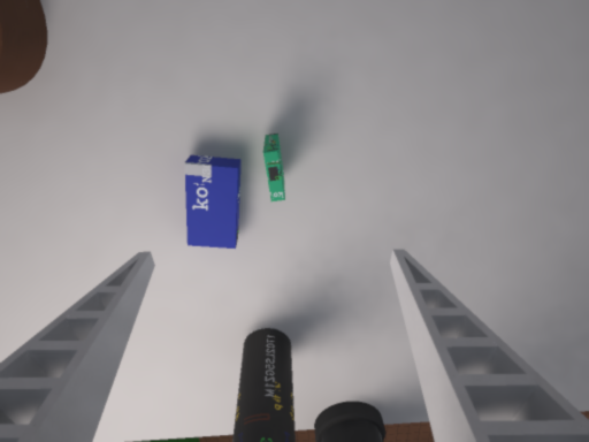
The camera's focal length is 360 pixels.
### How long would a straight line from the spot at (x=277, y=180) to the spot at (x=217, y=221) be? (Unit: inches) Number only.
3.0

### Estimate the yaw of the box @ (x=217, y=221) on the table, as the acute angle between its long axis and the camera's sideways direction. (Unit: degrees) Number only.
84

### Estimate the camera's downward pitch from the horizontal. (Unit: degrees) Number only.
64

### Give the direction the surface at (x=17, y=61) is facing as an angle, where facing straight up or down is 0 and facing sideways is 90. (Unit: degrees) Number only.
90

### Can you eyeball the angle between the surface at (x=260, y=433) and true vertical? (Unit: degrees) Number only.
0

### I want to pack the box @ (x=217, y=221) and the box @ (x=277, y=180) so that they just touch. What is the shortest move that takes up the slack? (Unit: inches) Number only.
0.9

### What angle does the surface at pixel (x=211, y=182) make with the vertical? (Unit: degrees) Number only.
90

